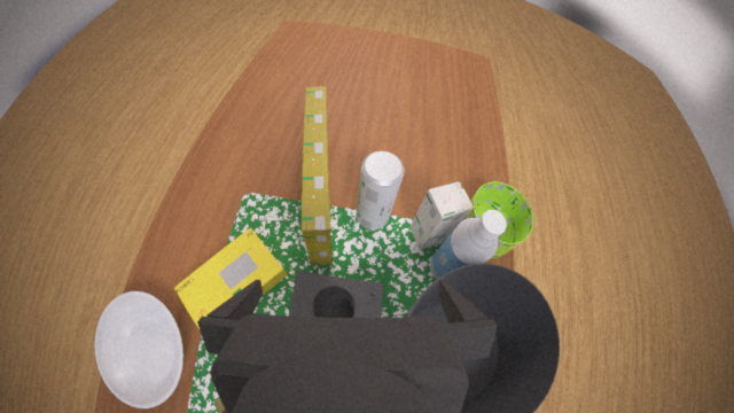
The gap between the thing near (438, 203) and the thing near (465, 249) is 10 mm.
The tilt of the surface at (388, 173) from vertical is 89 deg.
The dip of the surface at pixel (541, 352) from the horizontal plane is 84 deg.
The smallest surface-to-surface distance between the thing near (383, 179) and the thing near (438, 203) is 36 mm.
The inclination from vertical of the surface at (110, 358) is 40 deg.
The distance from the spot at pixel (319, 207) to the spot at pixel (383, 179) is 82 mm.
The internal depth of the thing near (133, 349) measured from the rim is 40 mm.
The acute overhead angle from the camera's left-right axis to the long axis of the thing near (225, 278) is 44 deg.
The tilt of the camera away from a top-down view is 29 deg.
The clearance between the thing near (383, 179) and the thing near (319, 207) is 41 mm.
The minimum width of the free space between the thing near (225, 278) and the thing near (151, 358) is 24 mm.
